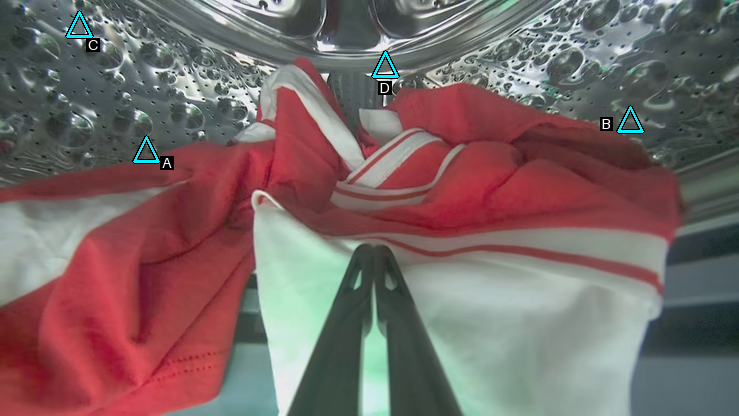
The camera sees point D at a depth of two hundred ninety-nine millimetres.
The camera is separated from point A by two hundred twenty-nine millimetres.
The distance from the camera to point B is two hundred six millimetres.
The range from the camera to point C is one hundred ninety-eight millimetres.
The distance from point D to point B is two hundred twenty-three millimetres.
